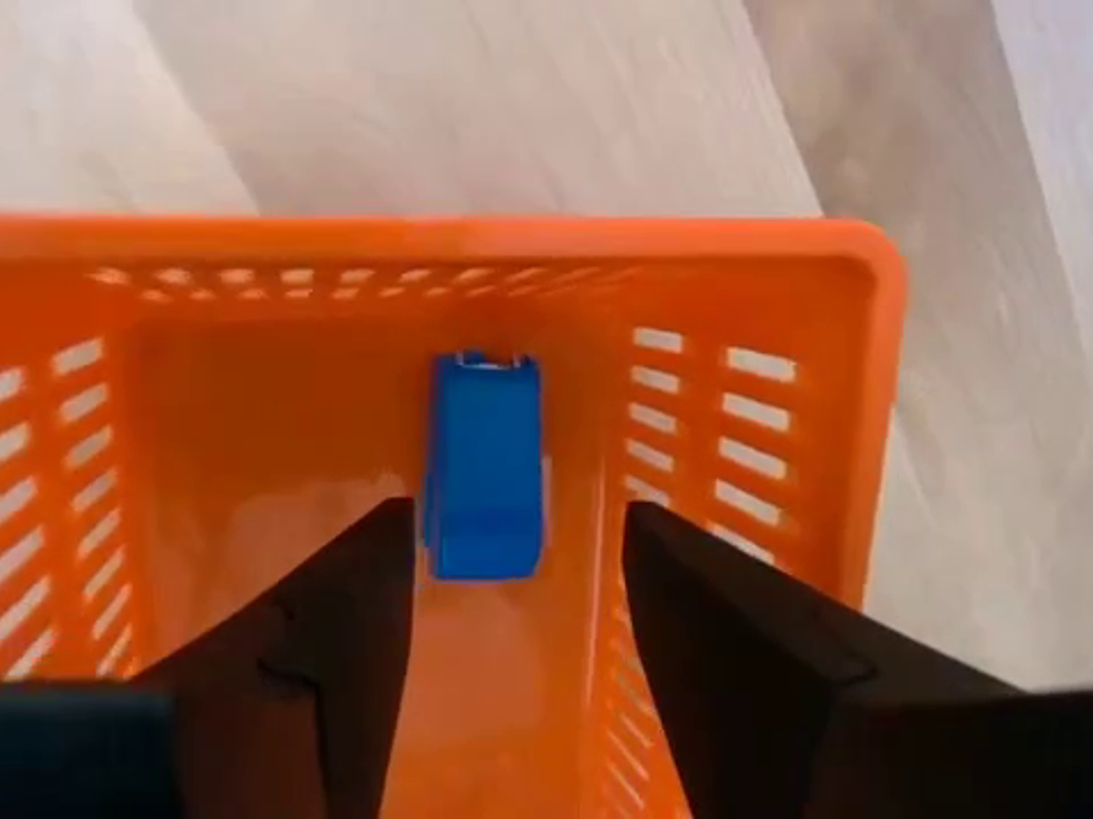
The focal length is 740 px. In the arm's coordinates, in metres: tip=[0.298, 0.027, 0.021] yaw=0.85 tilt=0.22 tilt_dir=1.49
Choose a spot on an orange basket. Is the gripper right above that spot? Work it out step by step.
Orange basket: at (7, 457)
Spot straight below the gripper: (506, 505)
Offset right in the picture ~ -0.067 m
Offset up in the picture ~ 0.016 m
Picture right, in the arm's axes = (cos(yaw), sin(yaw)) = (cos(0.85), sin(0.85)) = (0.660, 0.751)
Picture up, in the arm's axes = (-sin(yaw), cos(yaw)) = (-0.751, 0.660)
Move = offset right * picture right + offset up * picture up = -0.067 * (0.660, 0.751) + 0.016 * (-0.751, 0.660) = (-0.056, -0.040) m
Target = tip + move = (0.298, 0.027) + (-0.056, -0.040) = (0.242, -0.013) m
Length of the move = sqrt((-0.056)**2 + (-0.040)**2) = 0.069 m
Lined up (within 0.02 m)? 0.069 >= 0.02, so no
